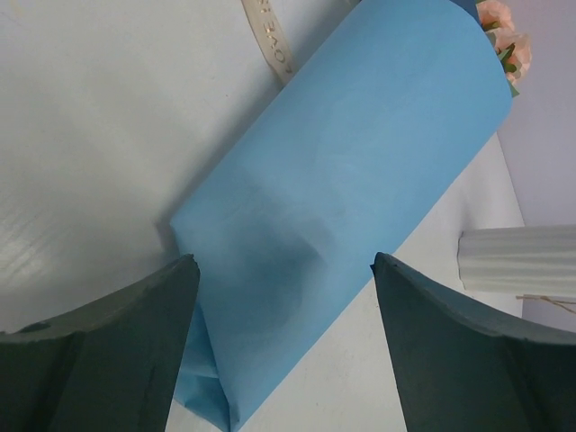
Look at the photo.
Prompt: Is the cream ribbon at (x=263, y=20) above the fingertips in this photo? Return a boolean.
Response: true

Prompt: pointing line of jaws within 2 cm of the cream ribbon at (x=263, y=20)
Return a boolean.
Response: false

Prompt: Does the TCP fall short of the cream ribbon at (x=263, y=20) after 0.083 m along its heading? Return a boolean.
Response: true

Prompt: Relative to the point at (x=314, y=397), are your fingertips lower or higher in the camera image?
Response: higher

